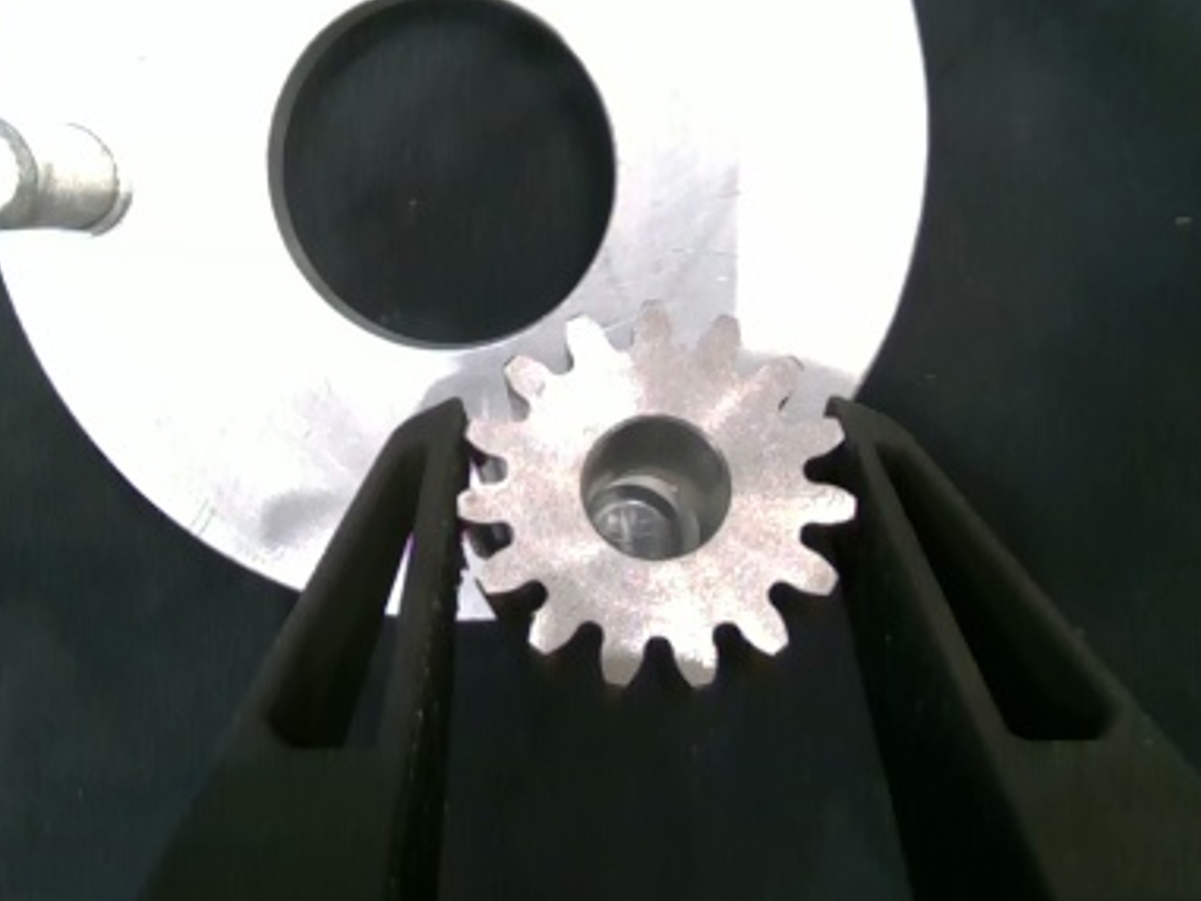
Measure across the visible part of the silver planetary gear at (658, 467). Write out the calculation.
Real size ≈ 3.5 cm
Endpoints: (652, 642), (664, 312)
Apparent size = √((664 - 652)² + (642 - 312)²) = 330 px
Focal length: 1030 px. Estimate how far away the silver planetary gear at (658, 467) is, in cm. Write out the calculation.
Depth = focal length × real size / apparent size = 1030 × 3.5 / 330 = 10.9 cm
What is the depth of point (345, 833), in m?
0.07
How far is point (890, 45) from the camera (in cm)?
14.0
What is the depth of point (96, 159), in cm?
14.0
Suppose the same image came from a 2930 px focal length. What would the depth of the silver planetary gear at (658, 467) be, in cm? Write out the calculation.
Depth = focal length × real size / apparent size = 2930 × 3.5 / 330 = 31.1 cm
